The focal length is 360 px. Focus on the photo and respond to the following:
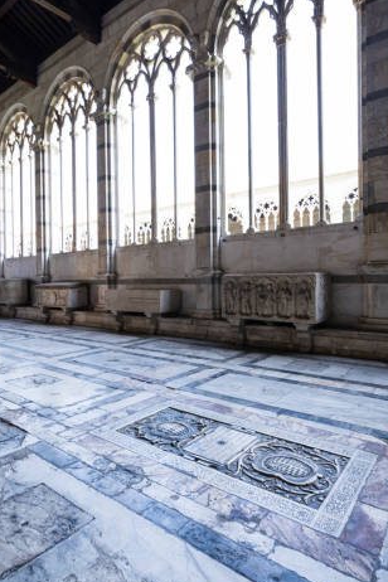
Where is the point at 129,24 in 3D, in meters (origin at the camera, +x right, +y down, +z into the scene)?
(-1.46, -6.03, 8.06)

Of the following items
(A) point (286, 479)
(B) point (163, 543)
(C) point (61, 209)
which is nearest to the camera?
(B) point (163, 543)

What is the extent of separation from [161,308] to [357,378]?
399 centimetres

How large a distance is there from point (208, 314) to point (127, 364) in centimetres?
215

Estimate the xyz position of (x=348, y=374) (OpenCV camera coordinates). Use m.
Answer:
(1.77, 0.95, 4.07)

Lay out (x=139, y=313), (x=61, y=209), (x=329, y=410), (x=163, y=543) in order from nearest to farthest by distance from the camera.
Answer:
(x=163, y=543) < (x=329, y=410) < (x=139, y=313) < (x=61, y=209)

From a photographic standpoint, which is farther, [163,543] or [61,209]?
[61,209]

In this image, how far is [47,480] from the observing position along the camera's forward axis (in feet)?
6.96

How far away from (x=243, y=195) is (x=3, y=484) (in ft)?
43.3

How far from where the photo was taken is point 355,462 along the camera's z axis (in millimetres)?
2218

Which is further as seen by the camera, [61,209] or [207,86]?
[61,209]

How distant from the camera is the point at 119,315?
800 cm

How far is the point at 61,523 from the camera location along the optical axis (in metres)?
1.75

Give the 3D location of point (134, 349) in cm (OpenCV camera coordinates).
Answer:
(-95, 94, 590)

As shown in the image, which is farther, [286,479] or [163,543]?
[286,479]

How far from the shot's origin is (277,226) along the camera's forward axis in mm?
5986

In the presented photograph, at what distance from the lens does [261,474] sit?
2.14 meters

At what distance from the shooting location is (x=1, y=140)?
1273 centimetres

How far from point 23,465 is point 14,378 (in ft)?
7.48

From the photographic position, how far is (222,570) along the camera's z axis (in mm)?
1453

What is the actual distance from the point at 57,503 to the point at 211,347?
415 cm

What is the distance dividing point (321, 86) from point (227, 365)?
14.7 ft

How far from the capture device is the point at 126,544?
161 cm
